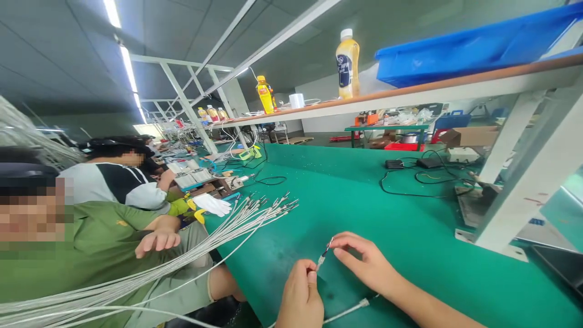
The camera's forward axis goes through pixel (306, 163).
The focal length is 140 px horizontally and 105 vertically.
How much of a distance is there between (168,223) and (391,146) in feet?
10.634

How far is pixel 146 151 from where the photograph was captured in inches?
39.56

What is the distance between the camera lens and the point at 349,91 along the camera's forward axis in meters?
0.437

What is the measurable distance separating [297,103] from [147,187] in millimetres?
1062

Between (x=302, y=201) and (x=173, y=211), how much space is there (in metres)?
1.009

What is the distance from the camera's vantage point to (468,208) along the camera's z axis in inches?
17.13

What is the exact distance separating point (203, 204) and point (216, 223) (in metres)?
0.107

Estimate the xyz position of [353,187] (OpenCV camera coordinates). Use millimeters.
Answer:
(207, 139, 628)

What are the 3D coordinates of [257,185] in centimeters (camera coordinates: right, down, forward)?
(-26.3, 15.4, 77.4)

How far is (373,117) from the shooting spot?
2618 mm

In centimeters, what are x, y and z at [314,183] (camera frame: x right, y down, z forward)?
(4.1, 12.8, 71.1)

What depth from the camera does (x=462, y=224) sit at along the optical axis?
0.389m

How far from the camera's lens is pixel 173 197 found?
110.7 cm

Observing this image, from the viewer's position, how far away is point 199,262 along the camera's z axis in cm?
70.1

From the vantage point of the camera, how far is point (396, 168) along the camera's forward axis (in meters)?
0.758

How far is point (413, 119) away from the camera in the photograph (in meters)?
2.097

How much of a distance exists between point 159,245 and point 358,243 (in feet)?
1.707

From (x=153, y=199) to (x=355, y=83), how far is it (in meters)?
1.289
